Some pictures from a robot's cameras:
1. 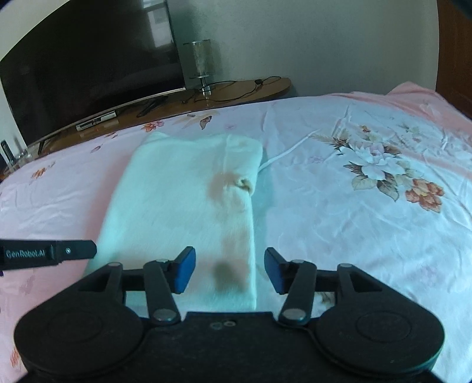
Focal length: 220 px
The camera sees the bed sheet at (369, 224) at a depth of 21.2 cm.
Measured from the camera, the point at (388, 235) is 19.4 cm away.
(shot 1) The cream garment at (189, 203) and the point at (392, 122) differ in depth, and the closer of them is the cream garment at (189, 203).
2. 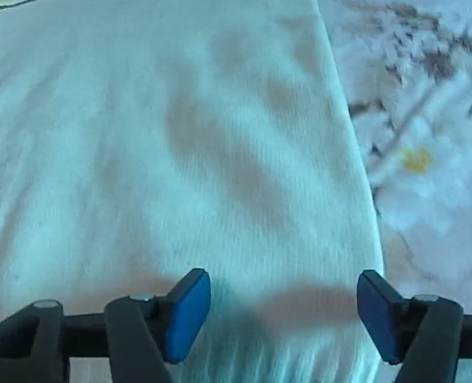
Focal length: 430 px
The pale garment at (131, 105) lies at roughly 25.6 cm from the camera.
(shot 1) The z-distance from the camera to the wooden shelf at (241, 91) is 92.1 cm.
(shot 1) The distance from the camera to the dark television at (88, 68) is 76.6 cm.
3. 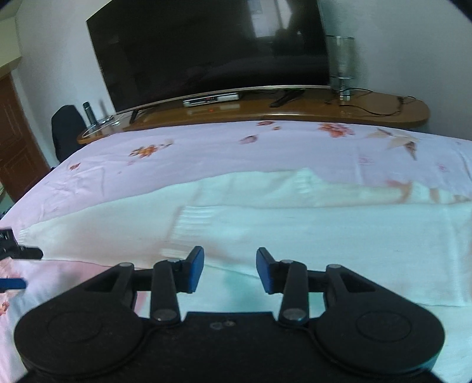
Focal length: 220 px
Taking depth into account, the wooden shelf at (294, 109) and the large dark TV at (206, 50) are 45.9 cm apart.
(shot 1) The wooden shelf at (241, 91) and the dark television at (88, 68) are 77.8 cm apart.
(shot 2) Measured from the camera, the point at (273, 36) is 28.5 cm away.
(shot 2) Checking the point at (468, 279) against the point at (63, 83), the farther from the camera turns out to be the point at (63, 83).
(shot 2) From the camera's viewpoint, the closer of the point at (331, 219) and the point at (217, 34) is the point at (331, 219).
